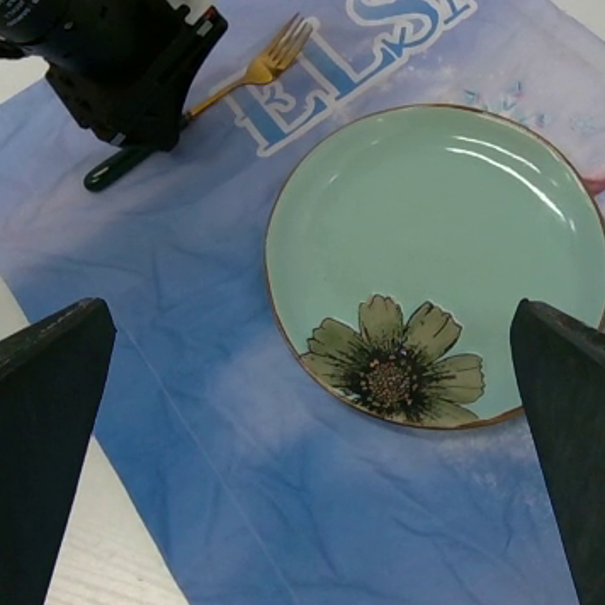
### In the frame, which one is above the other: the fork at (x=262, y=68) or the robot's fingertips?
the fork at (x=262, y=68)

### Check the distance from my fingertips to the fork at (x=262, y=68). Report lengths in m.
0.352 m

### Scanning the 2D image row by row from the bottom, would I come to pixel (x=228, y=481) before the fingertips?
yes

